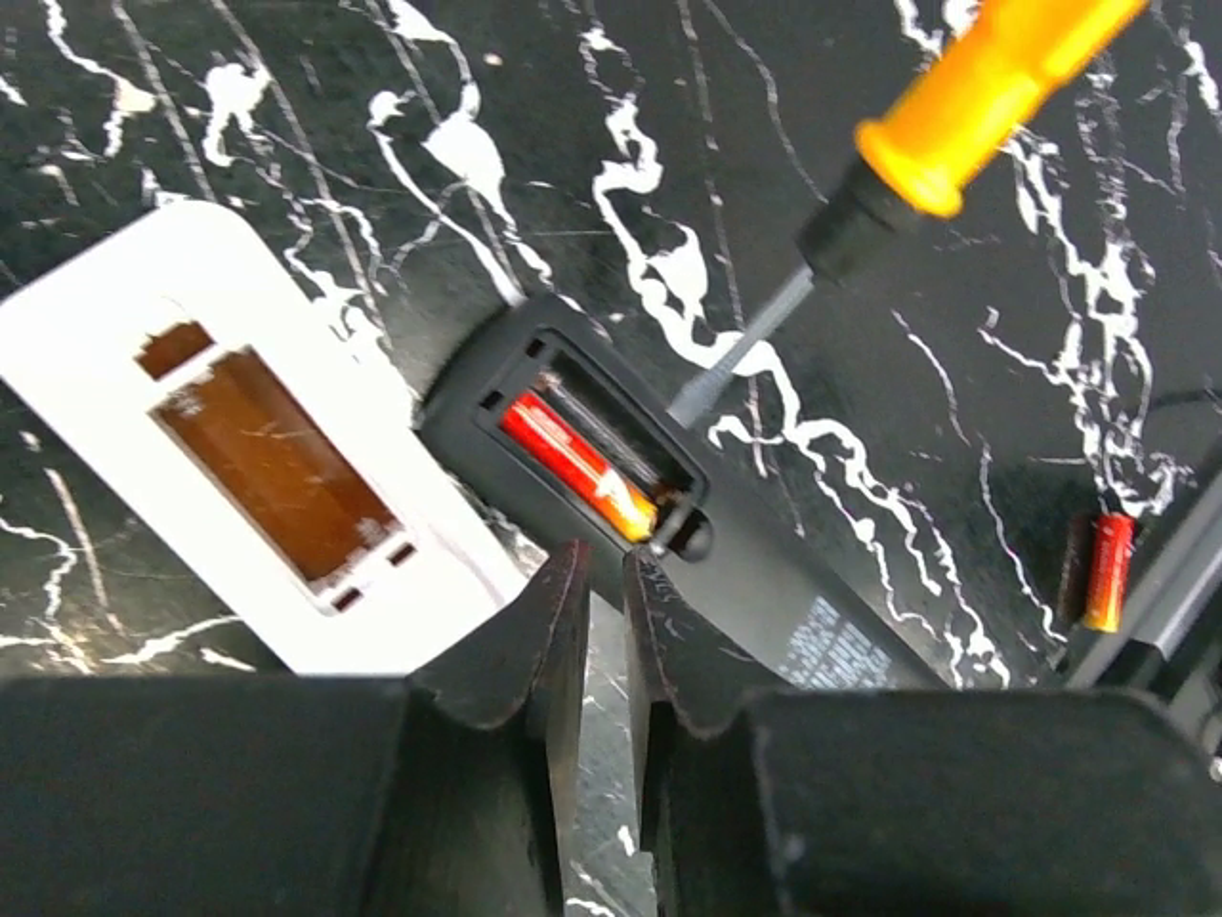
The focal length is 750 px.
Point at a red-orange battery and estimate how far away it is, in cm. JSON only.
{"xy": [537, 428], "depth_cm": 15.9}
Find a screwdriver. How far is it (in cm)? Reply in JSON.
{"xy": [1024, 48], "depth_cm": 9.8}
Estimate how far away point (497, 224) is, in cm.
17.5
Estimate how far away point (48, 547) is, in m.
0.14
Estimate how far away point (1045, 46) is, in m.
0.10
